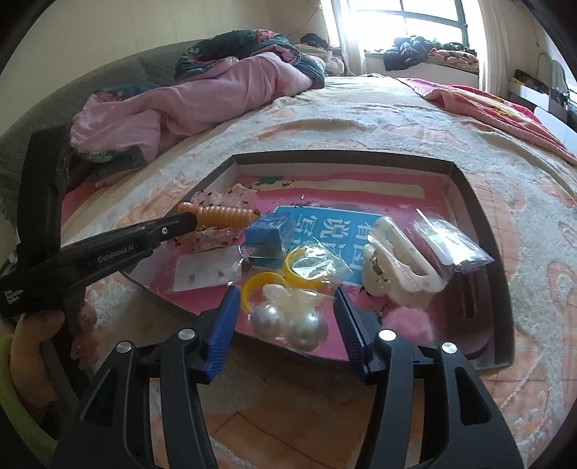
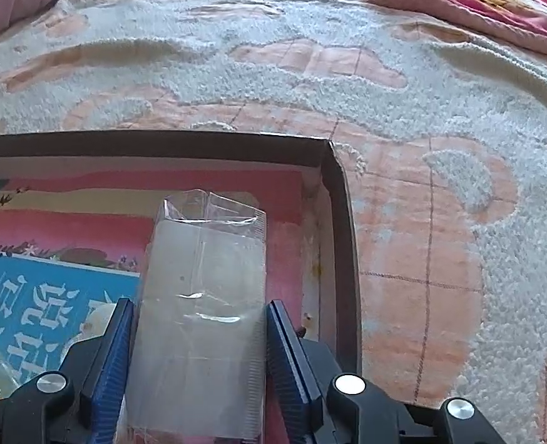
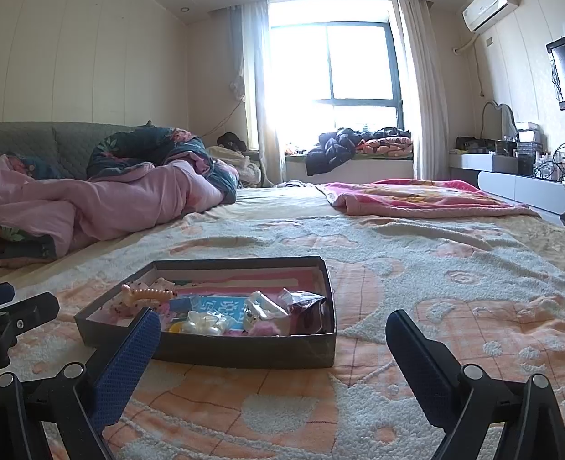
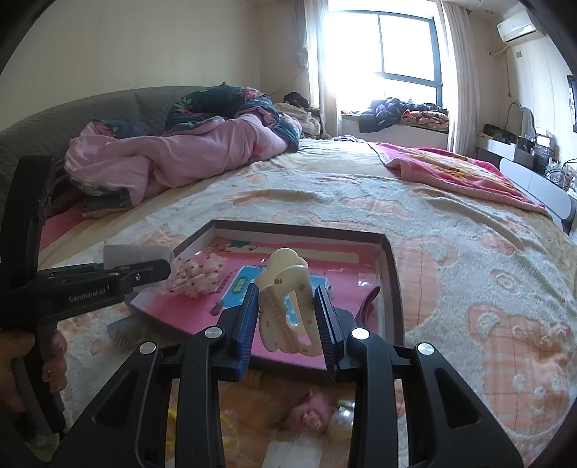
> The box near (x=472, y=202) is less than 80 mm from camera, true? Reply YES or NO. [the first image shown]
NO
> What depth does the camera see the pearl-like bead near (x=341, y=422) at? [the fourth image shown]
I'd estimate 110 mm.
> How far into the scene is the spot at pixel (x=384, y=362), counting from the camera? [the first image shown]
Depth: 63 mm.
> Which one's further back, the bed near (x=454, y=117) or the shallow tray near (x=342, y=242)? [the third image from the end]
the bed
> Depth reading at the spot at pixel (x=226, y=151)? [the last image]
It's about 785 mm away.
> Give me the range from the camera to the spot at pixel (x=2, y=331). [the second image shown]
The depth is 147 mm.
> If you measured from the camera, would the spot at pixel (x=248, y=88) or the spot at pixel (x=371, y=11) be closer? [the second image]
The spot at pixel (x=248, y=88), it seems.
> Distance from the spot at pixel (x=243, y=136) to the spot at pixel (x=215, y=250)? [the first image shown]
384 mm
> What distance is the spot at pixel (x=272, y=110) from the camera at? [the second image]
It's roughly 298 mm from the lens.
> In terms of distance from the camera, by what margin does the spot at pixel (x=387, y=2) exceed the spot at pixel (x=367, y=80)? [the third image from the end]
By about 160 mm.
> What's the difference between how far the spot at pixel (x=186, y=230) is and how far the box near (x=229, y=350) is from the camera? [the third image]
Just about 616 mm.
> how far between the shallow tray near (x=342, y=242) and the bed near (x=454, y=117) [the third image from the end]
Looks like 221 mm.
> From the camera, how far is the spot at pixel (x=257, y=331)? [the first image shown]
Maybe 109 mm.
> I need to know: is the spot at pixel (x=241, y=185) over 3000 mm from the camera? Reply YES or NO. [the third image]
NO
